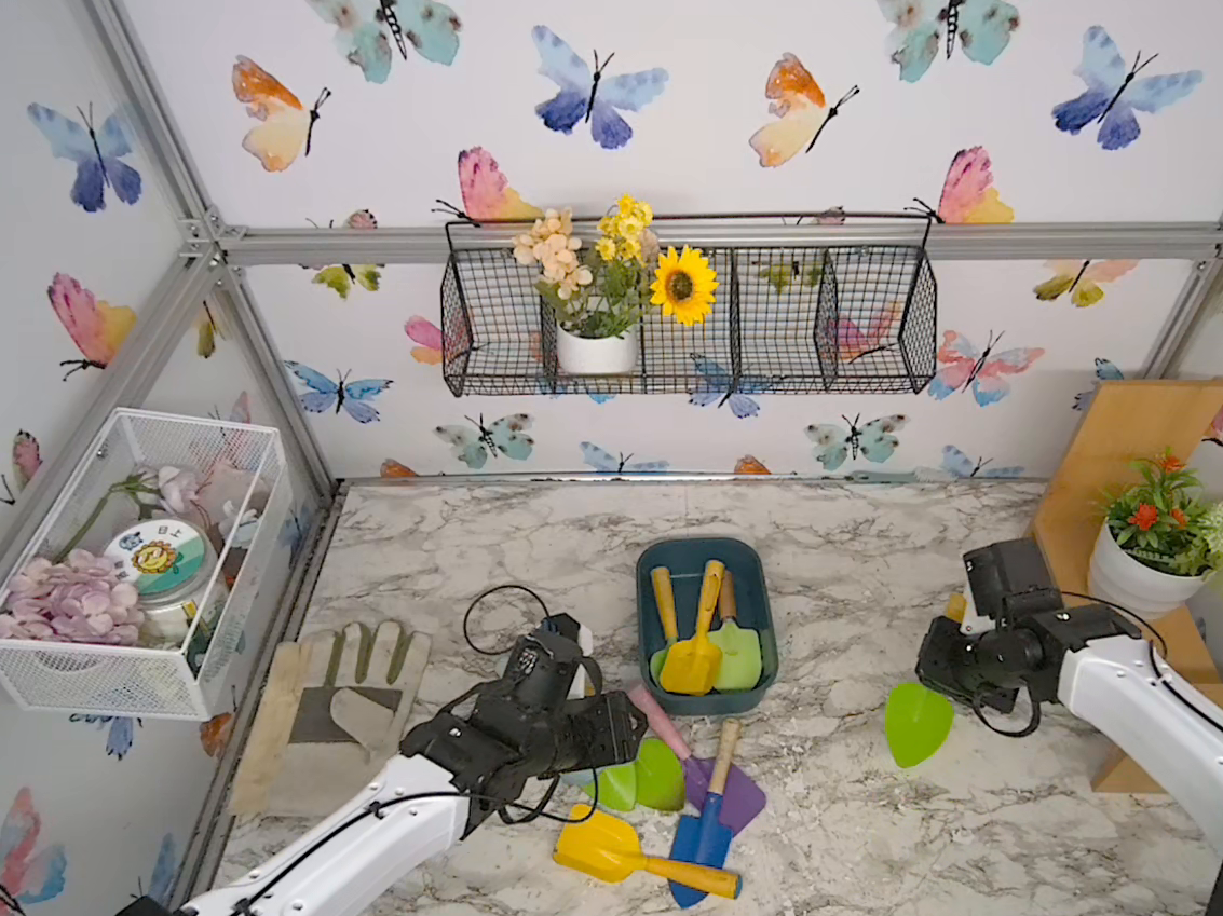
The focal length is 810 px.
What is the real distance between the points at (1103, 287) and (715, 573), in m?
0.61
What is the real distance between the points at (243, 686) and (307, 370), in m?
0.43
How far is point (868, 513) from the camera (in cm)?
119.9
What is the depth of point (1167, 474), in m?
0.89
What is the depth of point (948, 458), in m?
1.24
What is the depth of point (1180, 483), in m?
0.88
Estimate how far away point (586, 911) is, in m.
0.85
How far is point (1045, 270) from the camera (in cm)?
100.6
